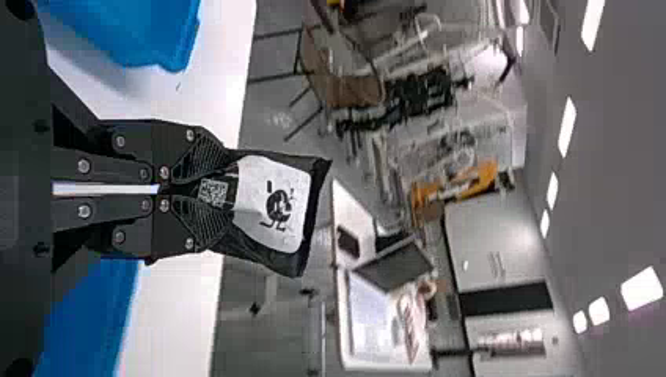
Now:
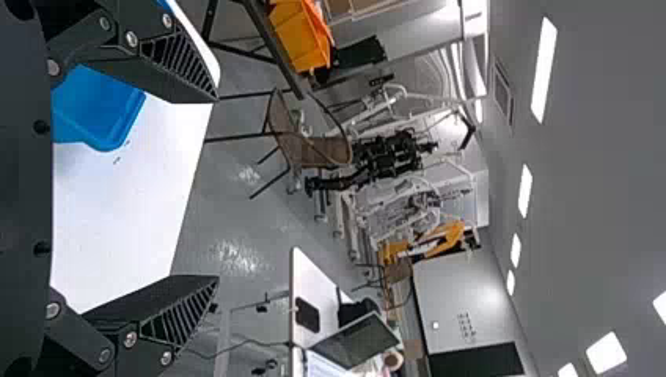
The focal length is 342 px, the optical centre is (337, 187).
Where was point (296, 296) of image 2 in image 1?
[337, 224]
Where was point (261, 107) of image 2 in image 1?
[292, 46]
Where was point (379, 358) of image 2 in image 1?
[413, 287]
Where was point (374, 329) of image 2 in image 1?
[411, 256]
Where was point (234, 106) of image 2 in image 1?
[263, 47]
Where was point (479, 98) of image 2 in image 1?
[521, 25]
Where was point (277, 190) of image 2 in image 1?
[309, 133]
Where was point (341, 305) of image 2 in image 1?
[378, 237]
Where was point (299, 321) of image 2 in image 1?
[341, 245]
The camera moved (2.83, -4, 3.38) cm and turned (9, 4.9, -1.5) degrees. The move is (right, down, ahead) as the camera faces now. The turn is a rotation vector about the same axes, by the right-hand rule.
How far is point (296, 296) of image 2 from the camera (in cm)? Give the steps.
In image 1: (337, 224)
Lens distortion: small
Corrected for the turn = (337, 224) rotated by (-9, -4.9, 1.5) degrees = (305, 280)
Parallax in y = 280 − 296 = -16 px
Pixels from centre = 280 − 187 = 93 px
Depth = (focal length × move down − pixels from centre × move ahead) / parallax = (342 × (-4) − 93 × 3.38) / (-16) = (-1368 − 314.34) / (-16) = -1682.34 / (-16) = 105.1 cm
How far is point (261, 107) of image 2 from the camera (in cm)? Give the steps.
In image 1: (292, 46)
Lens distortion: small
Corrected for the turn = (292, 46) rotated by (-9, -4.9, 1.5) degrees = (268, 103)
Parallax in x = 268 − 261 = 7 px, too small to triangulate
Depth ≈ 302.4 cm
